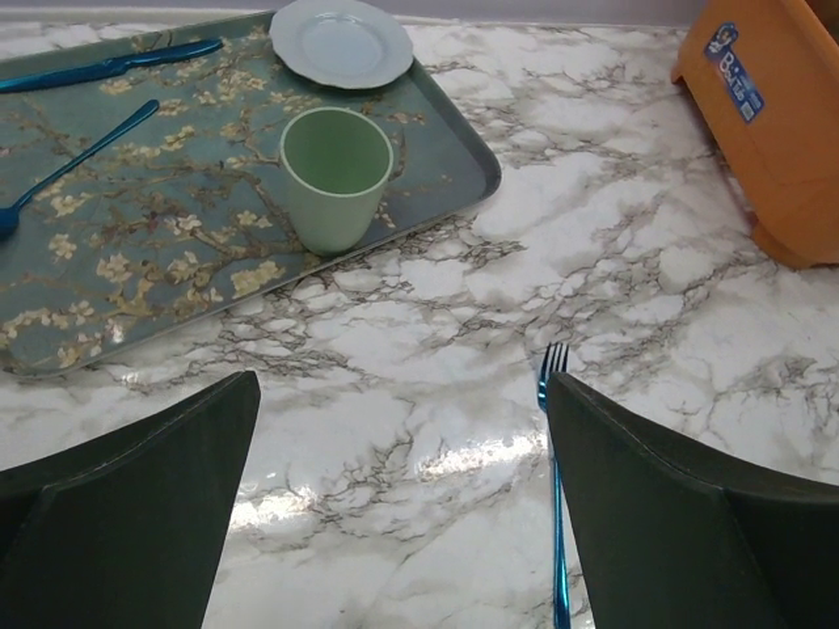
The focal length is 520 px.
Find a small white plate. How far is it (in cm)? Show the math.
Location: (345, 45)
Opposite edges: (273, 44), (412, 44)
Size in pixels = 412 - 273 = 139 px
Real size: about 14.7 cm
Distance = focal length * real size / size in pixels = 520 * 14.7 / 139 = 55.0 cm
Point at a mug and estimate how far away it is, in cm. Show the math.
Location: (336, 153)
Opposite edges: (337, 108), (337, 253)
Size in pixels = 253 - 108 = 145 px
Real size: about 11.1 cm
Distance = focal length * real size / size in pixels = 520 * 11.1 / 145 = 39.8 cm
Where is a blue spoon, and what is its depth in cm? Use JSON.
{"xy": [9, 215], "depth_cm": 39.2}
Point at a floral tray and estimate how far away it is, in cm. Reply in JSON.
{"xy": [167, 229], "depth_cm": 42.0}
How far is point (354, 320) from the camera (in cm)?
42.4
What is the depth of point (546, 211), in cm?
51.8
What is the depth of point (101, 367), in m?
0.37
